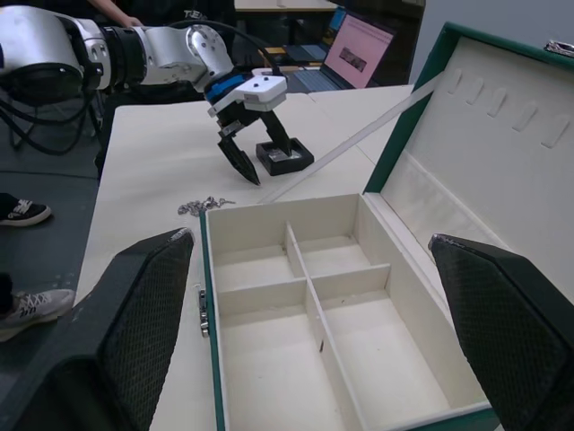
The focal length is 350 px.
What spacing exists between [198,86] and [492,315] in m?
0.44

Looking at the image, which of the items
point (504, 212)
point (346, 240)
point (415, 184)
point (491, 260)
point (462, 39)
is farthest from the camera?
point (346, 240)

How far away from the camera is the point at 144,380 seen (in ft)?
0.22

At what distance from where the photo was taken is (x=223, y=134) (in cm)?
44.0

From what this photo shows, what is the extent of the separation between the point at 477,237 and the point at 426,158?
0.09 metres

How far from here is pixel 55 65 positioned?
296 millimetres

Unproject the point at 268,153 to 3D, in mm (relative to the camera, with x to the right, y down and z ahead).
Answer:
(-26, -86, 494)

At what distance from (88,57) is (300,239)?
0.27m

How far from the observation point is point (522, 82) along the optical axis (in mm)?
231

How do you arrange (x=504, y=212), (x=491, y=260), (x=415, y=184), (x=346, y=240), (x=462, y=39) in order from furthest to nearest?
(x=346, y=240), (x=415, y=184), (x=462, y=39), (x=504, y=212), (x=491, y=260)

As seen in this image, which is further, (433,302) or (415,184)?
(415,184)

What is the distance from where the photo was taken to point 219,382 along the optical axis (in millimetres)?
210

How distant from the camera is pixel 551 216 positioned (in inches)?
8.29

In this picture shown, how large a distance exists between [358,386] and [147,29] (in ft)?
1.32

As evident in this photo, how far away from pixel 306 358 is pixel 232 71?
0.34 meters

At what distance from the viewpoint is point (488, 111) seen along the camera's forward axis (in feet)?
0.84

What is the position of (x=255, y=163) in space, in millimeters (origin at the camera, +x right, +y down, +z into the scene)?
(-46, -74, 517)

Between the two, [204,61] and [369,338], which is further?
[204,61]

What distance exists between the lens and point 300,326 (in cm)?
30.1

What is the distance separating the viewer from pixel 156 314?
7.4cm

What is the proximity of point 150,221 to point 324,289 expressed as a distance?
22.6cm

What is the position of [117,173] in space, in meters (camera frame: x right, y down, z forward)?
(-0.238, -0.057, 0.491)

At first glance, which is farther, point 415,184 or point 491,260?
point 415,184
